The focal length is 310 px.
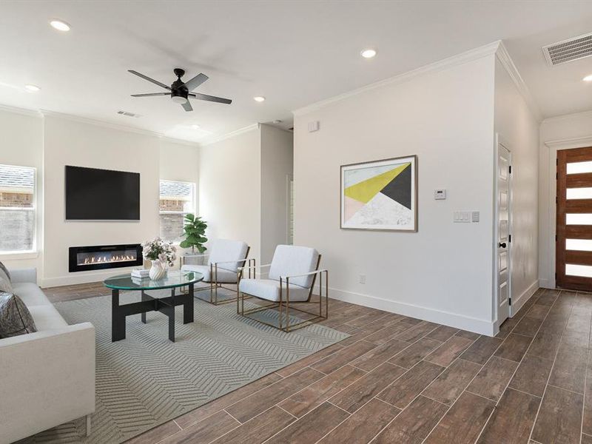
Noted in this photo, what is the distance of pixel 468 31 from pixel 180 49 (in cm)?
294

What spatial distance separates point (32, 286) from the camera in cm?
364

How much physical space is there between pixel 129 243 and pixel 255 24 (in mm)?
5148

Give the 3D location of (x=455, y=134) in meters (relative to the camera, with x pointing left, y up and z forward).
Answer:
(-1.80, 0.99, 3.52)

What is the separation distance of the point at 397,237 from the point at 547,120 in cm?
407

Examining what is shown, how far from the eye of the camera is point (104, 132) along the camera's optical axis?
6.14m

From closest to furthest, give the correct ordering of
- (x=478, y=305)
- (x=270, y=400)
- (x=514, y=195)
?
(x=270, y=400) → (x=478, y=305) → (x=514, y=195)

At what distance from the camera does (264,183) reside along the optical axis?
6.14m

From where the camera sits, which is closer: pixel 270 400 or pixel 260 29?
pixel 270 400

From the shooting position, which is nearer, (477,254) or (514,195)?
(477,254)

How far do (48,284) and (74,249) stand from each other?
2.31 ft

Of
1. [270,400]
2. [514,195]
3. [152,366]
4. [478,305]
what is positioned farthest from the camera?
[514,195]

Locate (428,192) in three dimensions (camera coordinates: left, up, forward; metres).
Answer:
(-1.58, 0.35, 3.74)

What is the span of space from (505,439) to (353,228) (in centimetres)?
295

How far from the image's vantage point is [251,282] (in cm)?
372

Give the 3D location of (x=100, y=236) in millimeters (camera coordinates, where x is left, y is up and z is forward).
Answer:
(3775, -278, 6061)

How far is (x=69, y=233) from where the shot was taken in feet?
18.8

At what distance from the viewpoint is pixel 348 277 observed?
4.54m

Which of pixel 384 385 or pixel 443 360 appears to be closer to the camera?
pixel 384 385

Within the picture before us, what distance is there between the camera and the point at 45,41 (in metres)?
3.26

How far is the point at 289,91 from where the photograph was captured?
452 centimetres

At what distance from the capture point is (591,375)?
2480 mm

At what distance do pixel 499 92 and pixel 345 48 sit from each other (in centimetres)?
174
